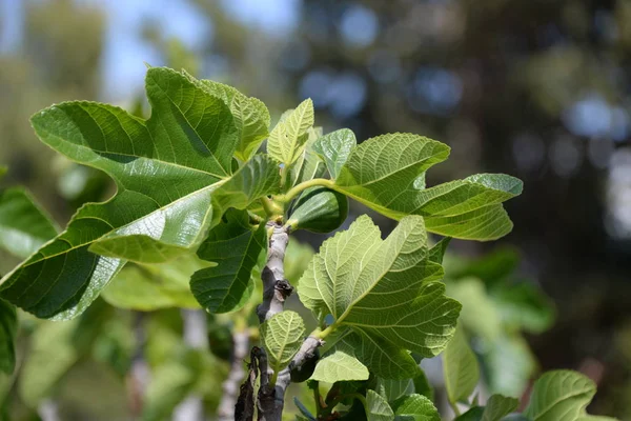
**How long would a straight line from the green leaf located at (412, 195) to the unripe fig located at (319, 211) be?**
About 0.054 m

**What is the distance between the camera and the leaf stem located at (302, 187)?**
About 0.559 m

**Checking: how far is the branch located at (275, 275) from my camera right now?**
About 0.540 m

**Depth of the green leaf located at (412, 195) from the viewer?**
About 0.544 m

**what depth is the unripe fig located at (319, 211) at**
About 0.560 m

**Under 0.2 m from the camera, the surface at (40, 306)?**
No

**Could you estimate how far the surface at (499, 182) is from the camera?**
About 0.536 m

